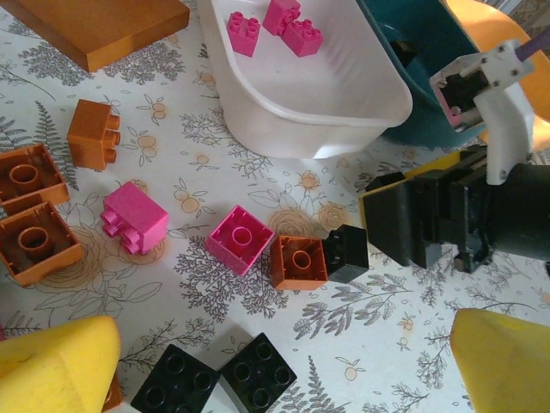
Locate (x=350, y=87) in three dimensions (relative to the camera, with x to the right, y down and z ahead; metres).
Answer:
(0.076, -0.125, 0.350)

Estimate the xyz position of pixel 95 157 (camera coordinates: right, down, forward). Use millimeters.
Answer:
(-116, -32, 213)

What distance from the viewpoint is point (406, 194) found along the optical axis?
0.211m

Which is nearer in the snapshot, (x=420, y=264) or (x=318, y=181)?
(x=420, y=264)

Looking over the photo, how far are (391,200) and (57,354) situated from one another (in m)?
0.193

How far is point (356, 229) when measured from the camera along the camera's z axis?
23.7cm

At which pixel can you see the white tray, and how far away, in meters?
(344, 86), 0.357 meters

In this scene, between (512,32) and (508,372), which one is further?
(512,32)

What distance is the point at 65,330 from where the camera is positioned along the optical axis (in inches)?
3.23

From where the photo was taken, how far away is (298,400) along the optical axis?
0.198m

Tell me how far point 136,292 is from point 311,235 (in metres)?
0.130

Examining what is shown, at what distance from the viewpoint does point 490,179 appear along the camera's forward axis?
0.194 meters

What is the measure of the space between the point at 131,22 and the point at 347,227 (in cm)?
24.8

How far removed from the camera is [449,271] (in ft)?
0.961

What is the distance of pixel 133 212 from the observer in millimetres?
187

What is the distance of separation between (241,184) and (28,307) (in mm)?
151

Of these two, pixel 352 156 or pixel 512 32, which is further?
pixel 512 32

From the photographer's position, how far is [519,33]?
499 millimetres
